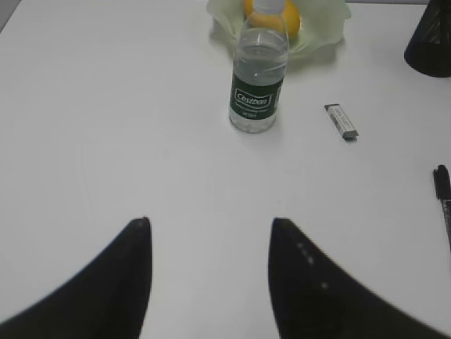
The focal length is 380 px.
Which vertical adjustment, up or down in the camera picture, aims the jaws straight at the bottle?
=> up
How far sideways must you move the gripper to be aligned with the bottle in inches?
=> 2.3 right
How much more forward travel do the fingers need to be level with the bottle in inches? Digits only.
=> 11.9
